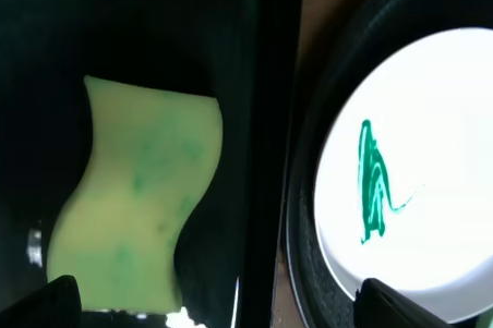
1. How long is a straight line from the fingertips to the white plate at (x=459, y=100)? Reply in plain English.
Straight-line range from the fingertips to the white plate at (x=459, y=100): 21.8 centimeters.
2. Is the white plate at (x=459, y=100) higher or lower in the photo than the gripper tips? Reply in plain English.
The white plate at (x=459, y=100) is higher in the photo.
